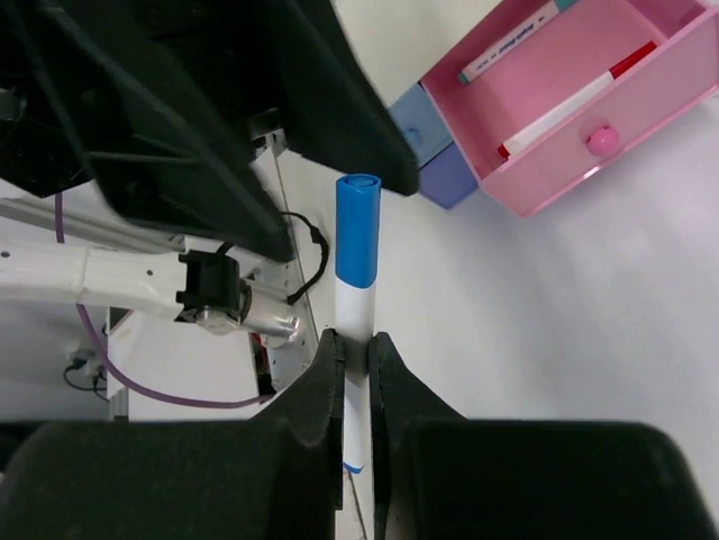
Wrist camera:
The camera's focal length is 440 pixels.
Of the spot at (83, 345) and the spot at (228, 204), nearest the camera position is the spot at (228, 204).
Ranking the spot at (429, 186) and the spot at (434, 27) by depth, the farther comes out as the spot at (429, 186).
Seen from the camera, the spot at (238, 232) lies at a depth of 4.7 in.
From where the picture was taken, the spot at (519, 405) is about 15.2 in away.
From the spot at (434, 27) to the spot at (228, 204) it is 11.9 in.
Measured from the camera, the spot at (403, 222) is 20.6 in away.
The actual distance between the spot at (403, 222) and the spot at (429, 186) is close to 3.5 in.
